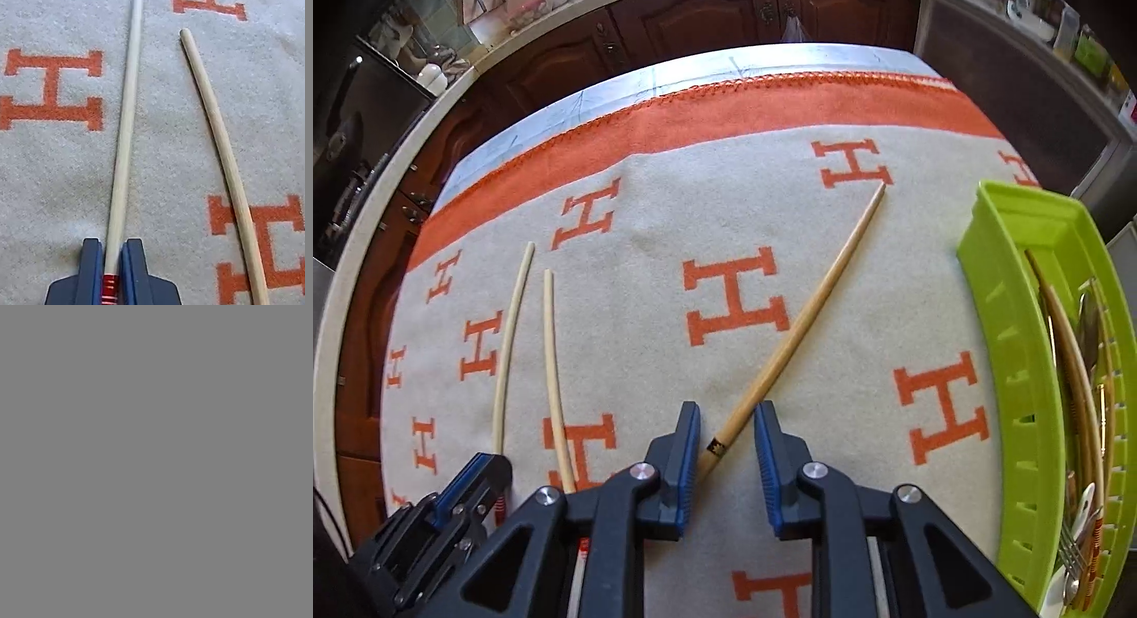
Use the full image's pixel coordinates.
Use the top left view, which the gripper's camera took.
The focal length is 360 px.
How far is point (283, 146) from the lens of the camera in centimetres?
16.4

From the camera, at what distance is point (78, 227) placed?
129 mm

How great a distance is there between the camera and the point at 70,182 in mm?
136

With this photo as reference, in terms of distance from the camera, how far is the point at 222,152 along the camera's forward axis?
0.497 ft

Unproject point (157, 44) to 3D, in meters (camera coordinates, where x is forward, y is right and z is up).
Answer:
(0.176, 0.004, 0.055)

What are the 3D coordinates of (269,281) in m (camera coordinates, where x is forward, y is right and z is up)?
(0.134, 0.049, -0.052)

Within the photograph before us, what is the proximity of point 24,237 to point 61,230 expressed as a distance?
0.56 inches

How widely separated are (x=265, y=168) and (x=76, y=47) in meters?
0.105

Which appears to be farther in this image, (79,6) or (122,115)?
(79,6)

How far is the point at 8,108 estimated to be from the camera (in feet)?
0.474

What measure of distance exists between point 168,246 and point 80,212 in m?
0.036

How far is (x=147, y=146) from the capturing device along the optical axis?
14.9 centimetres

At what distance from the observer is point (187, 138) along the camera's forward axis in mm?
154

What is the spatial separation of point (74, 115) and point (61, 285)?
76mm

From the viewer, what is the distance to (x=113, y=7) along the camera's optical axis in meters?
0.182

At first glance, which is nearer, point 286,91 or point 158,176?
point 158,176

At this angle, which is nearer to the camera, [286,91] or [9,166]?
[9,166]
